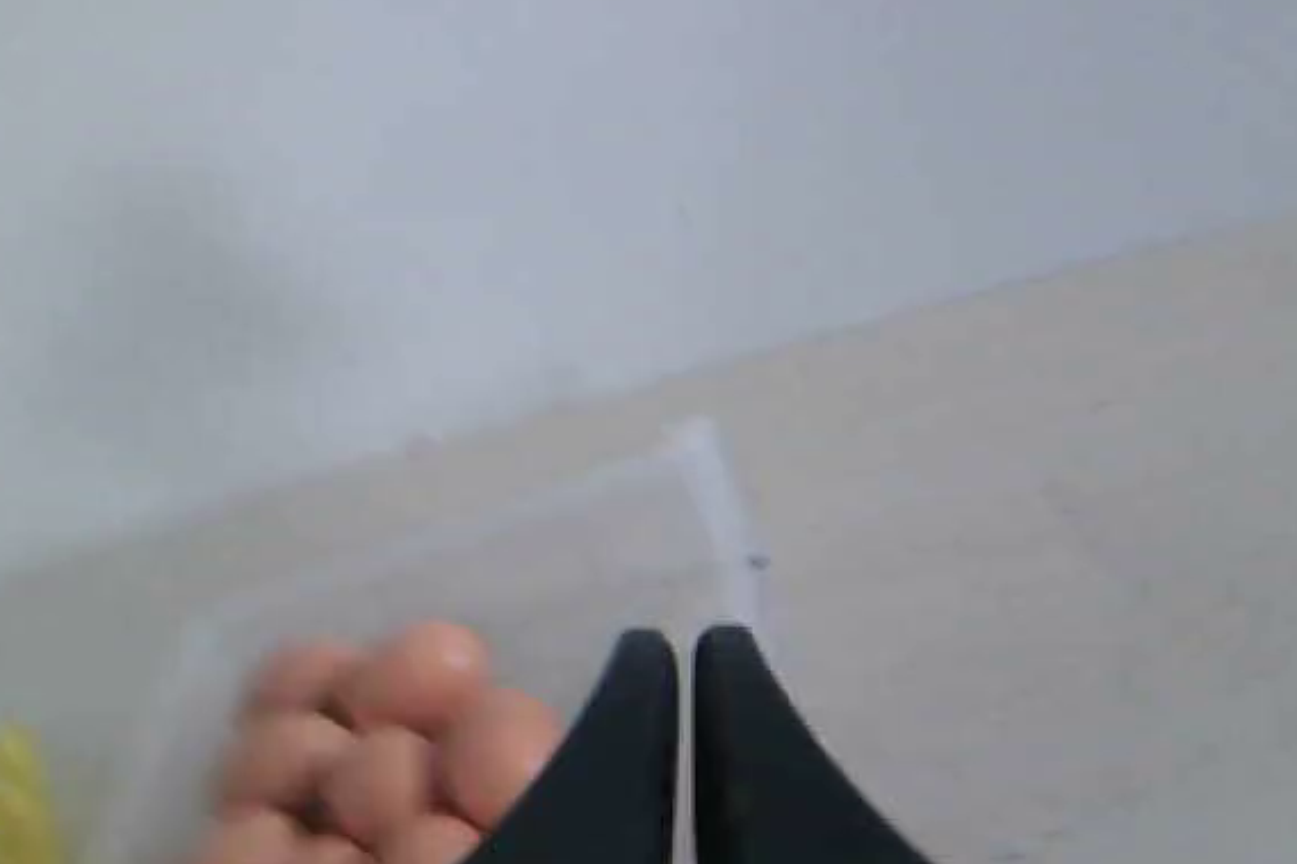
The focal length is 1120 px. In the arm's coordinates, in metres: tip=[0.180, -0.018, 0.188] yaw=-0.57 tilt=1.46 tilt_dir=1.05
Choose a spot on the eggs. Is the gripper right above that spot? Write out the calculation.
Eggs: pixel (354, 780)
Going straight down, the gripper lands: below the image
Offset right in the image ≈ -0.178 m
Offset up in the image ≈ 0.196 m
Image right, in the arm's axes = (cos(yaw), sin(yaw)) = (cos(-0.57), sin(-0.57)) = (0.842, -0.540)
Image up, in the arm's axes = (-sin(yaw), cos(yaw)) = (0.540, 0.842)
Move = offset right × image right + offset up × image up = -0.178 × (0.842, -0.540) + 0.196 × (0.540, 0.842) = (-0.044, 0.261) m
Goal = tip + move = (0.180, -0.018) + (-0.044, 0.261) = (0.136, 0.243) m
Length of the move = √((-0.044)² + 0.261²) = 0.265 m
Lined up (within 0.02 m)? 0.265 ≥ 0.02, so no
